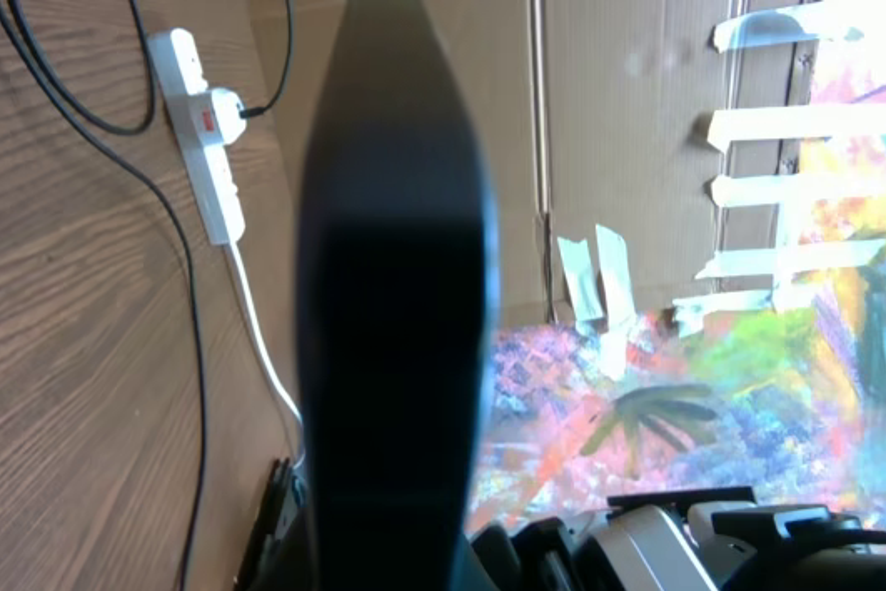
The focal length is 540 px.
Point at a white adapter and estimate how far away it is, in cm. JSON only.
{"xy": [204, 107], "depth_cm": 49.8}
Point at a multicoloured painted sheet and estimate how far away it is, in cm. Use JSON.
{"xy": [768, 403], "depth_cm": 113.0}
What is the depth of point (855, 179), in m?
0.936
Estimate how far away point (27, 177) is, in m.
0.315
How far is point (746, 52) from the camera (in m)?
0.853
